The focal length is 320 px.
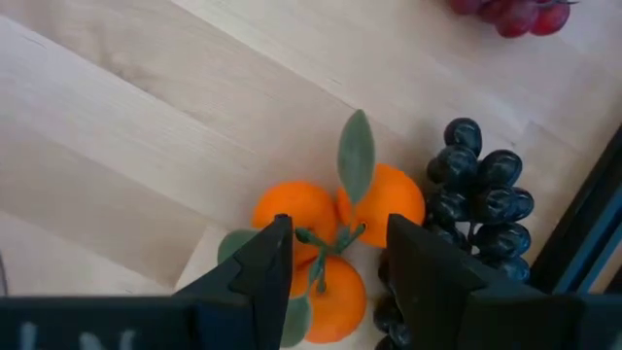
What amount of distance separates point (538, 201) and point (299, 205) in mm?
152

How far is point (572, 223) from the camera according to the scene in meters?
0.186

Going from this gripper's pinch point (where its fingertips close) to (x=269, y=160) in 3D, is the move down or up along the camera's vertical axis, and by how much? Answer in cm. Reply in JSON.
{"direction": "up", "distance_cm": 2.6}

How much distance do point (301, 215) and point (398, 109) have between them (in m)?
0.084

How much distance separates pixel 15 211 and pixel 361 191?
0.609 ft

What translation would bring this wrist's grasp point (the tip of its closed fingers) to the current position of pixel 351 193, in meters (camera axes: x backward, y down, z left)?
(-0.026, -0.010, -0.007)

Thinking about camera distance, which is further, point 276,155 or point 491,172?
point 276,155

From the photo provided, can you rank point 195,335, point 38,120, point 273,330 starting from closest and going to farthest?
point 195,335 → point 273,330 → point 38,120

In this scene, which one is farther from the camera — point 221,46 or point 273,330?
point 221,46

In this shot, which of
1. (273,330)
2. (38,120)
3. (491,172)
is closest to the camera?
(273,330)

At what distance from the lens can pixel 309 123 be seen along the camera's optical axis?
175 millimetres

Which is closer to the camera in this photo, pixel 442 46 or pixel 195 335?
pixel 195 335

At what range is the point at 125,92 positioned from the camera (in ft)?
0.545

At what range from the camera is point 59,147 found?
0.167 m

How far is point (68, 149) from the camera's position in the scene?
16.7 centimetres

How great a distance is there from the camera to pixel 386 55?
0.174 m

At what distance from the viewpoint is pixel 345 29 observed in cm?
17.1

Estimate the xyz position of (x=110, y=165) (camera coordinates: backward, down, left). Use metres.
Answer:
(-0.170, -0.004, 0.108)

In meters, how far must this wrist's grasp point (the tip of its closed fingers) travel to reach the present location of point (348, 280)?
0.059

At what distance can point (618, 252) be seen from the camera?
0.637 ft

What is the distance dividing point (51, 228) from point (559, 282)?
0.287m

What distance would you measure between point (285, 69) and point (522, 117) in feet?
0.463

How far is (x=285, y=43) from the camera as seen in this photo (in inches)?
6.66

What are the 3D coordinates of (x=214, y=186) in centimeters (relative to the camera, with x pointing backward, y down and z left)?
(-17.5, 0.7, 5.3)

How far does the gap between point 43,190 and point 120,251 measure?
5.2 cm

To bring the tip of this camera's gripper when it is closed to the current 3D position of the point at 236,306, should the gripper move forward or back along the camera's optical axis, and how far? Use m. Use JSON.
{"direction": "back", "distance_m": 0.061}

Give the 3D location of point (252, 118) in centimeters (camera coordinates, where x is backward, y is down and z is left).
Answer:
(-17.2, -3.0, 3.1)
